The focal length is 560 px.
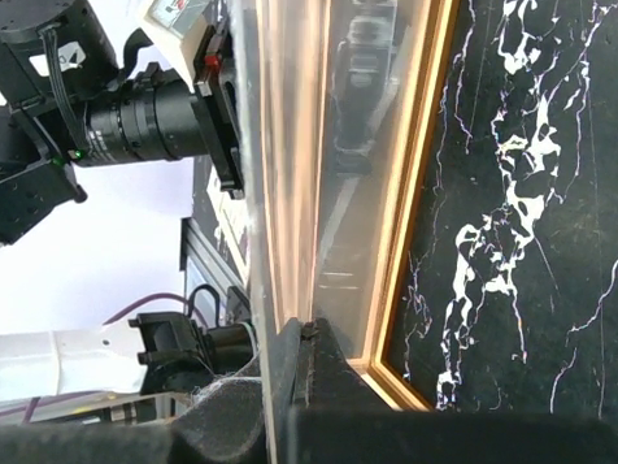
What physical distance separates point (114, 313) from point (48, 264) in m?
0.136

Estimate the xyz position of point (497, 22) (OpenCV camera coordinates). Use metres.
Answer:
(0.108, -0.119, 0.323)

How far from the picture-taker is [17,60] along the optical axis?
0.338m

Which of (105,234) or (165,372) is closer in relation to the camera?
(165,372)

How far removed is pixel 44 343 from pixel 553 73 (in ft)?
1.616

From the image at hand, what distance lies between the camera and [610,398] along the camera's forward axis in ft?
0.888

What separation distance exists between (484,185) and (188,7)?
198 millimetres

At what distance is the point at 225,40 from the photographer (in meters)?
0.353

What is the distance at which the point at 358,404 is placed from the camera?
0.082m

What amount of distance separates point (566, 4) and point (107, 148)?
0.287 metres

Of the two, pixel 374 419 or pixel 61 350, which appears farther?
pixel 61 350

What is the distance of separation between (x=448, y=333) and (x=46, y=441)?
36.4cm

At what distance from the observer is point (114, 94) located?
37.2 cm

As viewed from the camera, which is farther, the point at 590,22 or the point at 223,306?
the point at 223,306

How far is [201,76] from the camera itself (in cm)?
33.7

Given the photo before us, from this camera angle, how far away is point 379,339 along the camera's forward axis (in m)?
0.443

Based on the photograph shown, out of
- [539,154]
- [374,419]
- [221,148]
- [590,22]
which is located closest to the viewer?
[374,419]

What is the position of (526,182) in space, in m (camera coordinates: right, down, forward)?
(0.121, -0.027, 0.311)

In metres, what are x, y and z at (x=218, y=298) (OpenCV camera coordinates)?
(-0.127, 0.094, 0.798)

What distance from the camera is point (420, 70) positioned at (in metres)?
0.372

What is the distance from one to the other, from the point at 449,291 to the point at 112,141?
244 millimetres

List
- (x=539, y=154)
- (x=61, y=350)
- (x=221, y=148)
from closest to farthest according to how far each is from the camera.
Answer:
(x=539, y=154), (x=221, y=148), (x=61, y=350)

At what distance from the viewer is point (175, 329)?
61.4 centimetres
